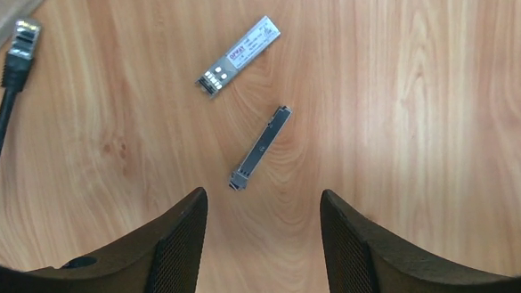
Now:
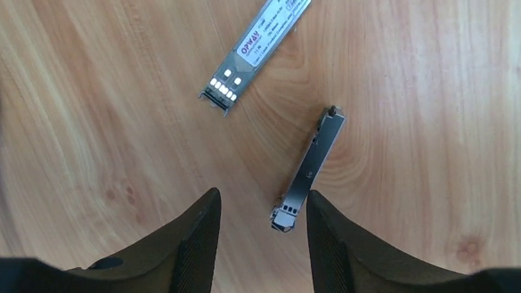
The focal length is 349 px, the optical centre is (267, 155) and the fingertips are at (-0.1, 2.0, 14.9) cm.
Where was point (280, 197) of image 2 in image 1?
[238, 164]
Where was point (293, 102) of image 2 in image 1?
[258, 99]
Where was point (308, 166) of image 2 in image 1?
[262, 143]
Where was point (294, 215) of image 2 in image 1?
[247, 178]
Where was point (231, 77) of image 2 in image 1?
[220, 72]
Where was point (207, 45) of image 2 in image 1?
[206, 49]
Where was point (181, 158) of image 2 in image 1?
[170, 126]
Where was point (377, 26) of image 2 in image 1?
[320, 58]
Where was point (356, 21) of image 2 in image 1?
[307, 53]
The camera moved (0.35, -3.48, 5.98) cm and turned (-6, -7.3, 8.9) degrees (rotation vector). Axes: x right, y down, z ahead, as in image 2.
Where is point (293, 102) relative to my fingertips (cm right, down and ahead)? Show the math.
Same point in image 1: (258, 99)
Lens distortion: small
Without the rotation = (258, 99) rotated by (6, 7.3, -8.9) degrees = (291, 59)
Shift in y = 59 − 102 = -43 px
Pixels from centre = 59 − 155 = -96 px
Depth = (focal length × move down − pixels from centre × move ahead) / shift = (349 × (-3.48) − (-96) × 5.98) / (-43) = (-1214.52 − (-574.08)) / (-43) = -640.44 / (-43) = 14.9 cm
Right of the camera = (x − centre x) × depth / focal length = (293 − 267) × 14.9 / 349 = 1.1 cm
Down from the camera = (y − centre y) × depth / focal length = (102 − 155) × 14.9 / 349 = -2.3 cm
From the fingertips = (right, down, depth) − fingertips = (1.1, -2.3, 14.9) − (-0.1, 2.0, 14.9) = (1.2, -4.3, 0.0) cm
Between the fingers? no
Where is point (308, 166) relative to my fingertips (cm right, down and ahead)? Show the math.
Same point in image 1: (262, 143)
Lens distortion: small
Without the rotation = (262, 143) rotated by (6, 7.3, -8.9) degrees = (302, 104)
Shift in y = 104 − 166 = -62 px
Pixels from centre = 104 − 155 = -51 px
Depth = (focal length × move down − pixels from centre × move ahead) / shift = (349 × (-3.48) − (-51) × 5.98) / (-62) = (-1214.52 − (-304.98)) / (-62) = -909.54 / (-62) = 14.7 cm
Right of the camera = (x − centre x) × depth / focal length = (308 − 267) × 14.7 / 349 = 1.7 cm
Down from the camera = (y − centre y) × depth / focal length = (166 − 155) × 14.7 / 349 = 0.5 cm
From the fingertips = (right, down, depth) − fingertips = (1.7, 0.5, 14.7) − (-0.1, 2.0, 14.9) = (1.8, -1.5, -0.2) cm
Between the fingers? maybe
